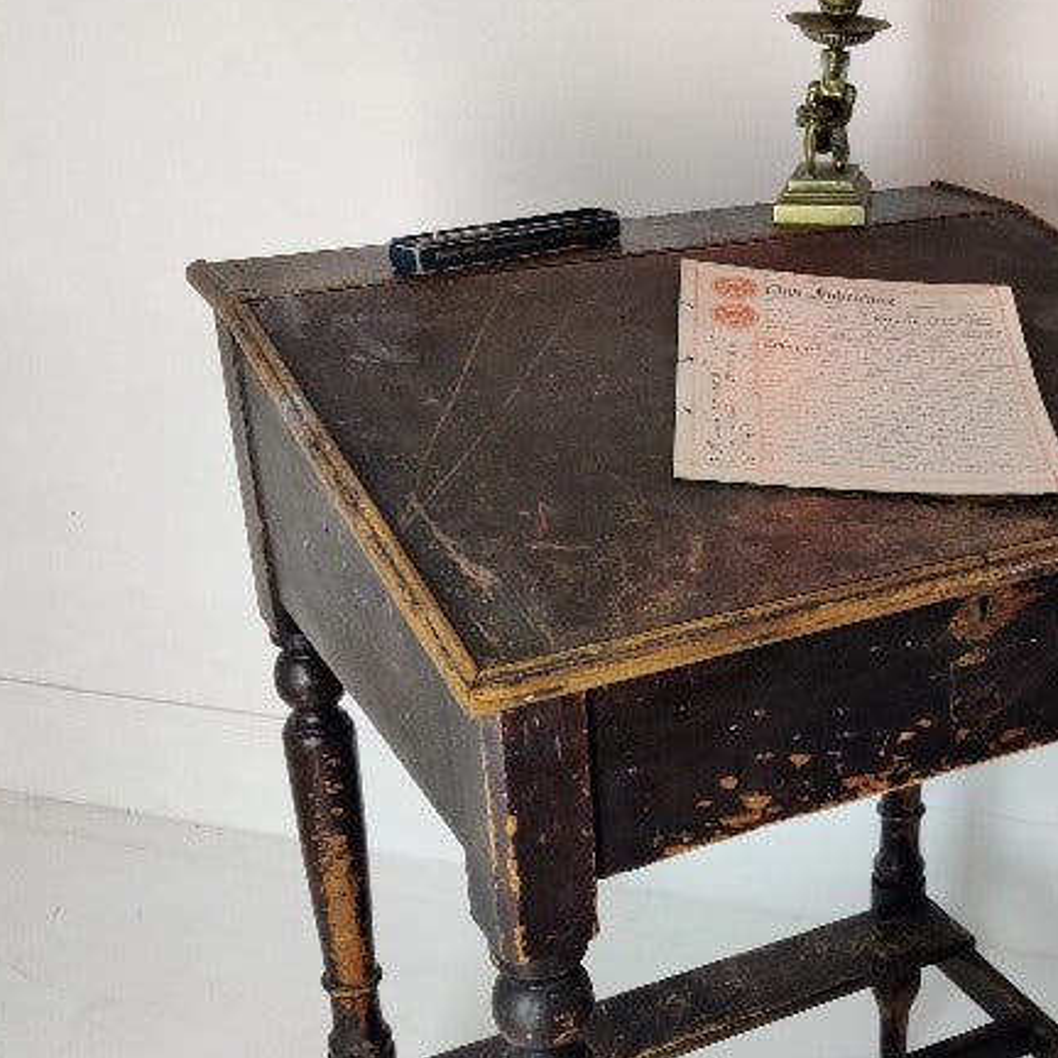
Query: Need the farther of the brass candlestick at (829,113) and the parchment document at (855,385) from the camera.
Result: That's the brass candlestick.
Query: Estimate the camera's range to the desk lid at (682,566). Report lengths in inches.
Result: Estimated at 58.8 inches.
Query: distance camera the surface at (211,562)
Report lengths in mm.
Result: Looks like 2621 millimetres.
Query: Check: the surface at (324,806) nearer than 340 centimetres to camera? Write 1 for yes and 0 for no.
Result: 1
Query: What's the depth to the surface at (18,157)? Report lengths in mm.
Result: Estimated at 2432 millimetres.
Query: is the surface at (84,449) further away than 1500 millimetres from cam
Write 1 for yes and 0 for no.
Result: 1
